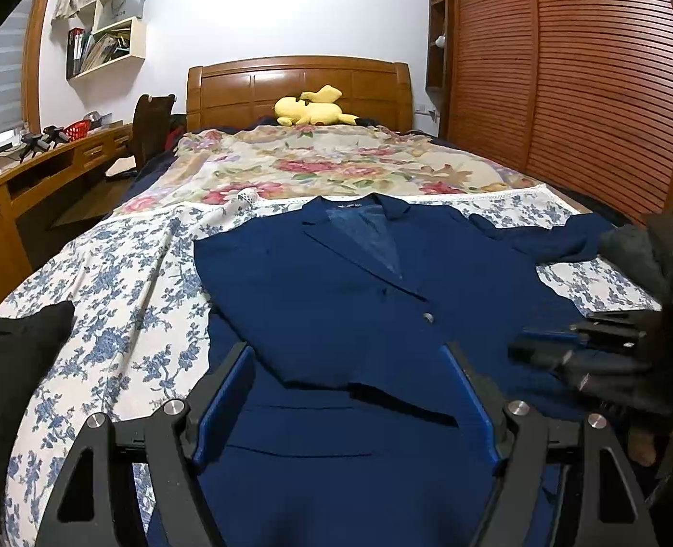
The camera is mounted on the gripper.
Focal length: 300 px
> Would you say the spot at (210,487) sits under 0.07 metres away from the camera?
no
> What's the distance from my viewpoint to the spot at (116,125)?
1.258 metres
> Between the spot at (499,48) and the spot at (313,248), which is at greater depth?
the spot at (499,48)
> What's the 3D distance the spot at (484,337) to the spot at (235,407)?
0.255 metres
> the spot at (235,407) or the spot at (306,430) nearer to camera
the spot at (235,407)
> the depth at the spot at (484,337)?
0.266 metres
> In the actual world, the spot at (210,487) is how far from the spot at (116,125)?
1.977 metres
